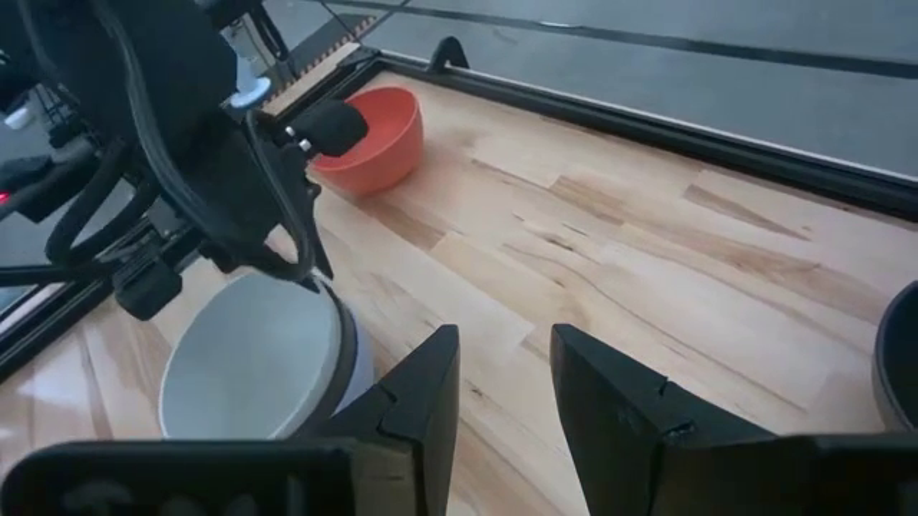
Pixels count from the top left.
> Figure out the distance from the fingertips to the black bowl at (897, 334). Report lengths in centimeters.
Close to 25.9 centimeters.
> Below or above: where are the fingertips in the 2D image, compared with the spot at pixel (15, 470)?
In the 2D image, the fingertips are above the spot at pixel (15, 470).
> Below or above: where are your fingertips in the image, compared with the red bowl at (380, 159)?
In the image, the fingertips are below the red bowl at (380, 159).
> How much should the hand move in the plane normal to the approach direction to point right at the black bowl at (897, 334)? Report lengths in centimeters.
Move 22.0 centimeters to the right and 6.7 centimeters down.
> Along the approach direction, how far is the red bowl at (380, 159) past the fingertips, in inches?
16.5 inches ahead.
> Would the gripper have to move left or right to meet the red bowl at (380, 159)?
The red bowl at (380, 159)? left.
